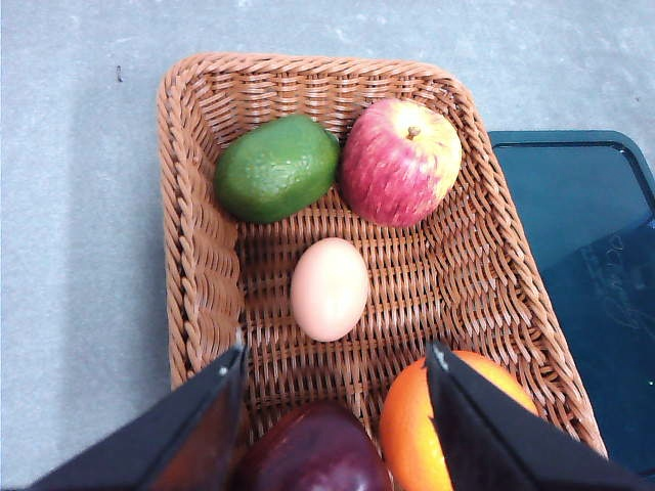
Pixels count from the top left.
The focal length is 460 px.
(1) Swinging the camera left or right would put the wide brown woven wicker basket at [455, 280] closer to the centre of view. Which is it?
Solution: Right
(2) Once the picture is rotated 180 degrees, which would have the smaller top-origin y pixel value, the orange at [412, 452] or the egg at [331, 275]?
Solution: The orange
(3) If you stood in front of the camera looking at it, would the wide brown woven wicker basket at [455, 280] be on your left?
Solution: Yes
